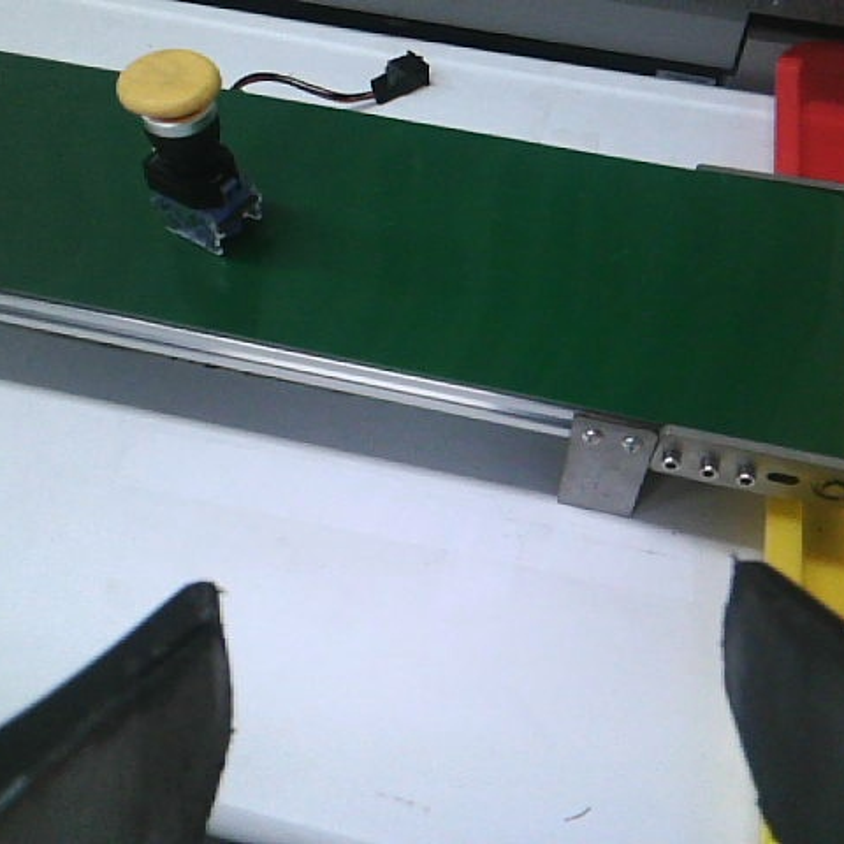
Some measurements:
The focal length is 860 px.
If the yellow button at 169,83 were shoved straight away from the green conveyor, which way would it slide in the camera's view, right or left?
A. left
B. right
A.
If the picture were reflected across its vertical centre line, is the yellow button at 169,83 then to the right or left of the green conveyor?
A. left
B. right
B.
